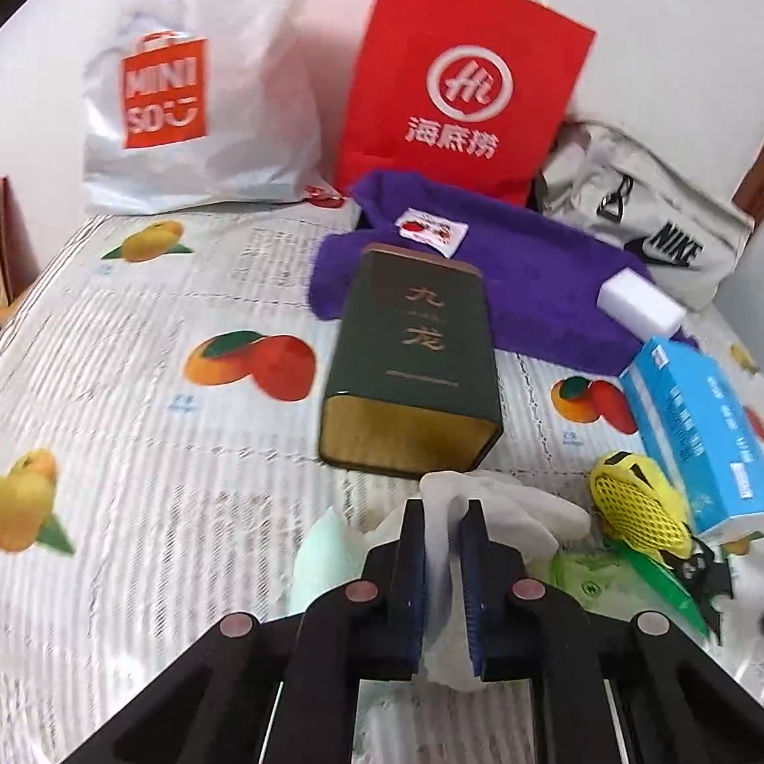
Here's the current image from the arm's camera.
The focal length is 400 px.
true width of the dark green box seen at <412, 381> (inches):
3
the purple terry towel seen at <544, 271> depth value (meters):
0.40
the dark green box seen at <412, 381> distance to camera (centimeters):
17
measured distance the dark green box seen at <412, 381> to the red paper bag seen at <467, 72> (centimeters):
34
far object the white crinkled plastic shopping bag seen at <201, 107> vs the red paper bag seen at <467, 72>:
red paper bag
